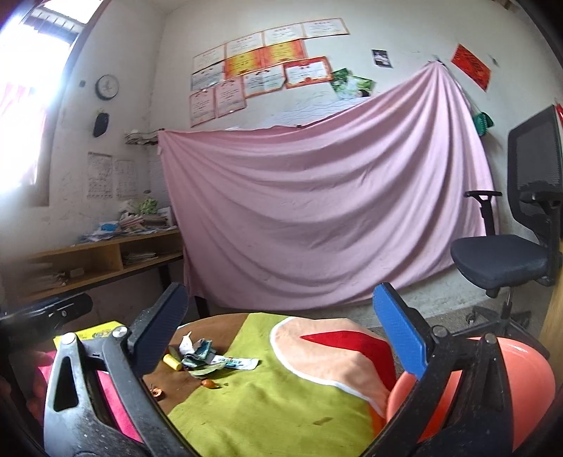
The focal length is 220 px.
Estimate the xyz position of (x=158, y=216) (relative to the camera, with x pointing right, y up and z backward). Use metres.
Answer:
(-0.718, 0.042, -1.171)

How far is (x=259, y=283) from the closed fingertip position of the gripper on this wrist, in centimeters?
102.2

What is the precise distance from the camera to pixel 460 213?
0.834 meters

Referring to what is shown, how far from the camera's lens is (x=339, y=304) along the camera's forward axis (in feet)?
3.363

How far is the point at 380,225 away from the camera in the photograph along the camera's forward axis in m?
0.986

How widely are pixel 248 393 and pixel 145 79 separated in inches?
82.19

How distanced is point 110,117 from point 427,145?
194.9cm

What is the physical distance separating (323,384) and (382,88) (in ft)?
4.421

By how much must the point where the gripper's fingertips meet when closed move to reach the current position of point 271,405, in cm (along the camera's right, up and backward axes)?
(-0.7, -16.4, -4.6)

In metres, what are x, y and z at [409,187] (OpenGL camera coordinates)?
(0.665, 0.180, -0.935)

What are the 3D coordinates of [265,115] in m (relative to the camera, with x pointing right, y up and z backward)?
(-0.070, 0.631, -1.146)

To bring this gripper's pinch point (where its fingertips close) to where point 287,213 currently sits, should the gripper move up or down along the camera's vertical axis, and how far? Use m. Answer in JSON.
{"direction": "up", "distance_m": 0.089}

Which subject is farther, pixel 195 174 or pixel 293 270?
pixel 195 174

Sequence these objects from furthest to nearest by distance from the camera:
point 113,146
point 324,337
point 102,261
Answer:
1. point 113,146
2. point 102,261
3. point 324,337

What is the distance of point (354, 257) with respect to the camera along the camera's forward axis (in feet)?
3.334

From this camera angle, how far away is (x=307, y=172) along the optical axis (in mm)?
1056

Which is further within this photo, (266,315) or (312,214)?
(312,214)

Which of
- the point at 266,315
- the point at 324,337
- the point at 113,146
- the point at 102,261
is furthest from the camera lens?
the point at 113,146

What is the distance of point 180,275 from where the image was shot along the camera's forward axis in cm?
136.7

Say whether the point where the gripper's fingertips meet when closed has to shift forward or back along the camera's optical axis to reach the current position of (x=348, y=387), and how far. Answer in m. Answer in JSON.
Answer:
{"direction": "forward", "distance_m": 0.058}

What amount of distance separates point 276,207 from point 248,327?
779 mm

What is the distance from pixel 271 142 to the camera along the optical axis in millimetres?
1079

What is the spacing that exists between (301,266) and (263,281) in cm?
21.5

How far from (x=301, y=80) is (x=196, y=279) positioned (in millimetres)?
1326

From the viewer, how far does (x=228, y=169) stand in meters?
1.139

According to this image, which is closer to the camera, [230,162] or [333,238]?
[333,238]

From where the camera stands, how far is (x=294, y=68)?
1.080m
